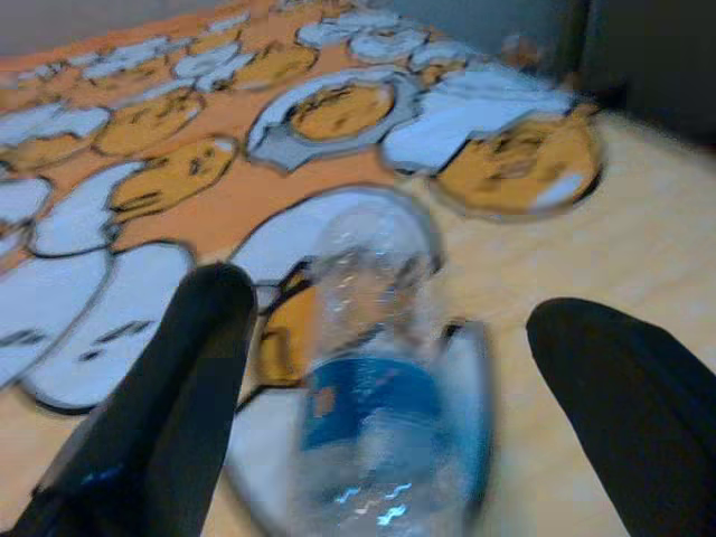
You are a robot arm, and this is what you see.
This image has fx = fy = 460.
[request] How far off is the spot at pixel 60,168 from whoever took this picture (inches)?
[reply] 19.6 inches.
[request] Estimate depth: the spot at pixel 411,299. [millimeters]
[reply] 252 millimeters.
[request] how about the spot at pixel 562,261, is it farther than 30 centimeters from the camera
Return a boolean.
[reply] False
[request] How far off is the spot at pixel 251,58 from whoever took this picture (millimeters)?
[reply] 654 millimeters.
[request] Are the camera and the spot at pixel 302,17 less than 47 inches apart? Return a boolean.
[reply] True
